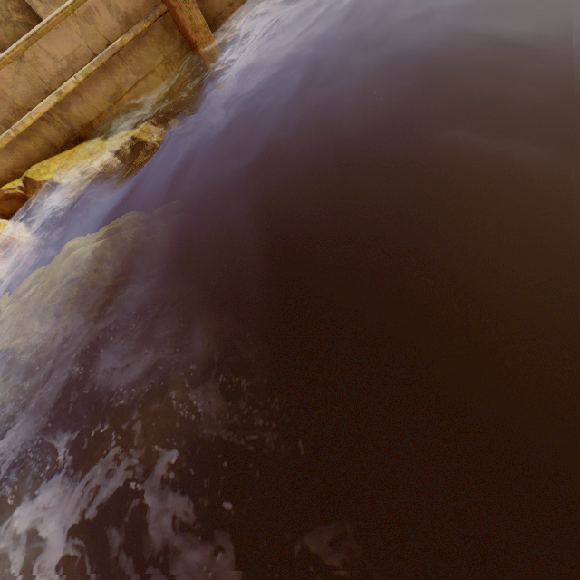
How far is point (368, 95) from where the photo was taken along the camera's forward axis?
3957mm

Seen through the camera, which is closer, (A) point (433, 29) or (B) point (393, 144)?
(B) point (393, 144)

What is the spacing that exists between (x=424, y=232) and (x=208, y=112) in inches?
242

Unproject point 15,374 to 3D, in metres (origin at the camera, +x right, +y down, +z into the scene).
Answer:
(-3.01, 0.93, 3.19)

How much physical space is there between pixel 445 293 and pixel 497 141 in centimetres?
162

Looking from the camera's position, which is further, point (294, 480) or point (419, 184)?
point (419, 184)

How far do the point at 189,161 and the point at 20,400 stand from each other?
4443 millimetres

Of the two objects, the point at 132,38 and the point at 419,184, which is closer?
the point at 419,184

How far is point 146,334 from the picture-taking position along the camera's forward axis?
3102 millimetres

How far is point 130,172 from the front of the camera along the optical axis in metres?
5.79

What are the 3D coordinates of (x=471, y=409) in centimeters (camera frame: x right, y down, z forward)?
(104, 68, 165)

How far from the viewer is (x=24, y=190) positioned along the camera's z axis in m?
5.26

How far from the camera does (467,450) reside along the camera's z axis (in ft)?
5.14

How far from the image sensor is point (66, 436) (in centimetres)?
257

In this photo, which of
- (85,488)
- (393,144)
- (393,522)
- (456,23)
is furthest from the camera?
(456,23)

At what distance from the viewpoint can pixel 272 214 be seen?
3.46m

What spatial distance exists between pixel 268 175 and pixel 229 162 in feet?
3.69

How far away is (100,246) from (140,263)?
75 centimetres

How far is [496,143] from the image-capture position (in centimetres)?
258

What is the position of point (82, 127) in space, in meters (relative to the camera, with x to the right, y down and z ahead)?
(-3.93, -3.07, 5.48)

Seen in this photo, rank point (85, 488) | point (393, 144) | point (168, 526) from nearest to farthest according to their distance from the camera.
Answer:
1. point (168, 526)
2. point (85, 488)
3. point (393, 144)

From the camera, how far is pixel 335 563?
1.55 m

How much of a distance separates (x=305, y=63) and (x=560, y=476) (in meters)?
6.78
